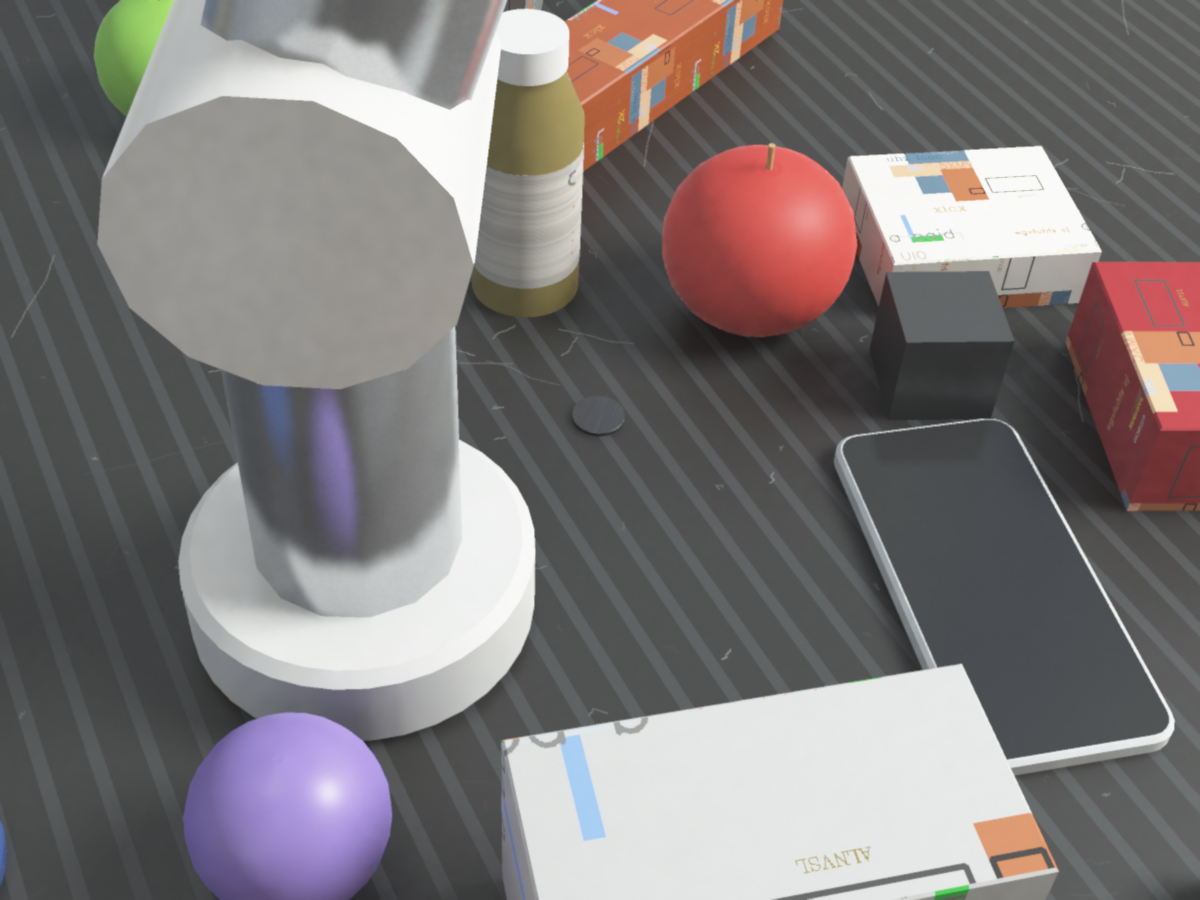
Query: The box at column 971, row 221 or the ball at column 287, row 811: which one is farther away from the camera?
Result: The box.
Query: From where this photo was taken, how far away is the coin at column 598, row 416? Don't use digits.
Result: Sixty centimetres.
Query: Depth comparison between the surface at column 801, row 211 and the surface at column 823, row 832: which is farther?
Result: The surface at column 801, row 211.
